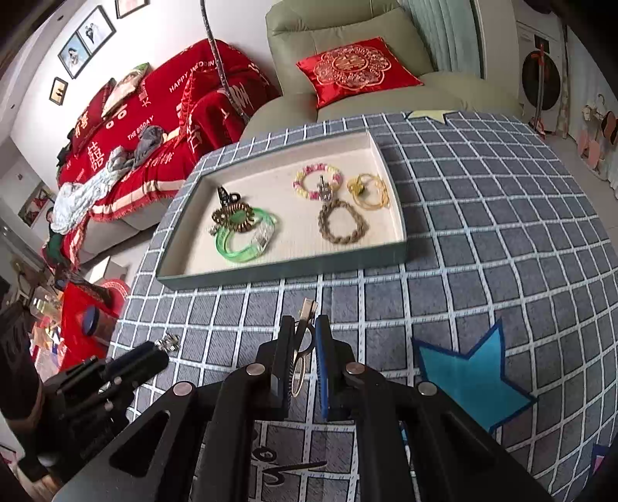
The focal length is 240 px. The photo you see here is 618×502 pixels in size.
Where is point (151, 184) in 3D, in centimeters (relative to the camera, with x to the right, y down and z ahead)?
(-76.8, -40.6, 98.9)

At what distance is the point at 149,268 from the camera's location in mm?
340

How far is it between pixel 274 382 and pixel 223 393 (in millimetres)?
17

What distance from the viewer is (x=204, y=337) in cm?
23.7

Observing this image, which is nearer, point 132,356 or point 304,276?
point 132,356

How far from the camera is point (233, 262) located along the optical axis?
278mm

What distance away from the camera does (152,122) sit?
1.209 metres

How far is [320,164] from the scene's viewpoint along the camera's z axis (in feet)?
1.038

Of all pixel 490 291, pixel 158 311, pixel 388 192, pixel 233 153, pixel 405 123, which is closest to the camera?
pixel 490 291

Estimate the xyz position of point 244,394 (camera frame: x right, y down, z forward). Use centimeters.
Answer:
(-1.7, 3.9, 6.2)

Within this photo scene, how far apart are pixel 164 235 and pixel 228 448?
40.8 cm

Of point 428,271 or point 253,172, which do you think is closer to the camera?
point 428,271

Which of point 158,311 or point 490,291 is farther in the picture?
point 158,311

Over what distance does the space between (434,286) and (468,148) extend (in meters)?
0.248

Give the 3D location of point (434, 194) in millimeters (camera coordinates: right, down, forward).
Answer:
(156, -82, 241)

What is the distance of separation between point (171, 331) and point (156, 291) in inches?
3.51

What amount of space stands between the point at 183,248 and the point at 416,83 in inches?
35.96

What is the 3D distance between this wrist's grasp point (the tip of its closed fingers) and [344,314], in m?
0.083

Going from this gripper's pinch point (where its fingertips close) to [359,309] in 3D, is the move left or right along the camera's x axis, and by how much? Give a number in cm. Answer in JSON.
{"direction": "right", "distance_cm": 4.8}

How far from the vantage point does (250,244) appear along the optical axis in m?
0.262

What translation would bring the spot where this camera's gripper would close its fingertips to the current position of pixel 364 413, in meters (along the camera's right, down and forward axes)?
(0.016, 0.004, -0.075)

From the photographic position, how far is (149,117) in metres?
1.183

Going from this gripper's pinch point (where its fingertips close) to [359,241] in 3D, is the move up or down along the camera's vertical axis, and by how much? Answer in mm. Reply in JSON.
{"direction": "up", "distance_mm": 60}

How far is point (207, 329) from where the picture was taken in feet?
0.787

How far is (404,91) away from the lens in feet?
1.951

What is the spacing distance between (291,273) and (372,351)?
0.105 meters

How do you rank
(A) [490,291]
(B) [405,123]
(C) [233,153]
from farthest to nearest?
(C) [233,153], (B) [405,123], (A) [490,291]
